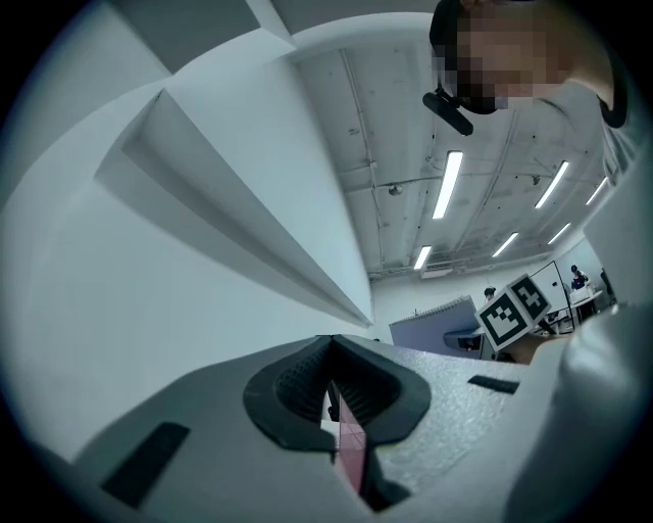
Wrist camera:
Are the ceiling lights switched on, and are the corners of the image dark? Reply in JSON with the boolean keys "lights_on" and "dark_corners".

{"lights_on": true, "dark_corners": true}

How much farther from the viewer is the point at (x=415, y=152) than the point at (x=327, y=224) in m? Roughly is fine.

0.7

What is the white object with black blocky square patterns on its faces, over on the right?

It is a cube with fiducial markers on its faces.

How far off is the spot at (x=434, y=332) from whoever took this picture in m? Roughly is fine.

0.3

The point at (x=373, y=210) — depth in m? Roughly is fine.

2.6

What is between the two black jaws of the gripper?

A thin pinkish piece

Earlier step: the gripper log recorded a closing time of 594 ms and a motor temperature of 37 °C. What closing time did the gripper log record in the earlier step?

The recorded closing time was 594 ms.

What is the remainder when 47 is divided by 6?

5

